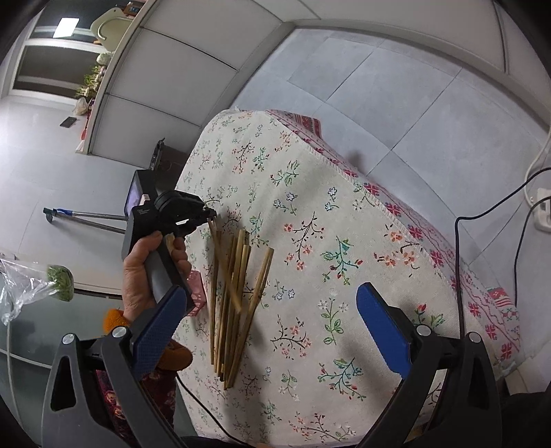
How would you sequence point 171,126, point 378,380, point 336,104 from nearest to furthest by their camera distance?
point 378,380, point 336,104, point 171,126

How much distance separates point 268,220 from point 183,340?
374 mm

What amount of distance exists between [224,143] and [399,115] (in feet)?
1.393

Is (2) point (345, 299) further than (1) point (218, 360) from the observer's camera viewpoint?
No

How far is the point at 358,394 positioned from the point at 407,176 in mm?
418

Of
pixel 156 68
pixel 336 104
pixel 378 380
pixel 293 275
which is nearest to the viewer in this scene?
pixel 378 380

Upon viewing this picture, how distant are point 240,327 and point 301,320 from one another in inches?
4.34

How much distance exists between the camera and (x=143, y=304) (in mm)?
197

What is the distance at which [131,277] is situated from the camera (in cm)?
19.8

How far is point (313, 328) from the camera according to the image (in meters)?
0.193

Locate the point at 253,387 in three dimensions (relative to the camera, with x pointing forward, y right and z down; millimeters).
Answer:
(232, -25, 220)

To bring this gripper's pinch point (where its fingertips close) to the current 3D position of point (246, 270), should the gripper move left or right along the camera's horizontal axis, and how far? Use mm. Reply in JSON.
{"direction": "left", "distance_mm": 35}

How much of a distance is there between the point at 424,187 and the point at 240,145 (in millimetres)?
375

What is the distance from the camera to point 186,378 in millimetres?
389

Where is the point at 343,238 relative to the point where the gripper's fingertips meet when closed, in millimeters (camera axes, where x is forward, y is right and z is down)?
(56, 64, -27)

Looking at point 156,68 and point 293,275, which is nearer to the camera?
point 293,275

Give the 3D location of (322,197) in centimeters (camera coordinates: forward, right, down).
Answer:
(21.2, 5.2, -3.1)

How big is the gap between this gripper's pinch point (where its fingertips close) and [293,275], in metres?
0.096

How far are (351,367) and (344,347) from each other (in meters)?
0.021

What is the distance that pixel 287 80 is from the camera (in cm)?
76.4

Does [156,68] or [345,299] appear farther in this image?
[156,68]

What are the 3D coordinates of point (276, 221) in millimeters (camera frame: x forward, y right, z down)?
(248, 6, -7)

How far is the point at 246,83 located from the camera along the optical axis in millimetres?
1036

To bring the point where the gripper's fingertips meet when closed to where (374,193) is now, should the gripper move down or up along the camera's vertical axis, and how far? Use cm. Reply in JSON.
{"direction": "up", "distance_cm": 6.8}

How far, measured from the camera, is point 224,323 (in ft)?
0.966

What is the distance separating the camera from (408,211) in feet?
0.555

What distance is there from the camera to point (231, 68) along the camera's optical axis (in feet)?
3.038
